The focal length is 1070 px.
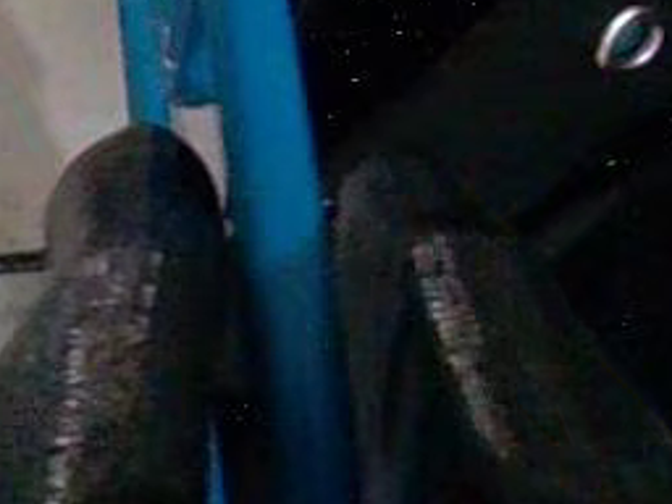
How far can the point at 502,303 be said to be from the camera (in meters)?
0.07

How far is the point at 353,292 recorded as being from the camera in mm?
85

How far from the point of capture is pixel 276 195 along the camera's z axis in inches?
3.44

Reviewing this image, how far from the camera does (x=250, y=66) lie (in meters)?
0.09

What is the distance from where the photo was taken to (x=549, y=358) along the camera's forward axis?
69 mm

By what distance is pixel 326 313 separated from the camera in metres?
0.09

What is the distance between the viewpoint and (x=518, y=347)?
0.228ft

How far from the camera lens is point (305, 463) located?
0.267 ft
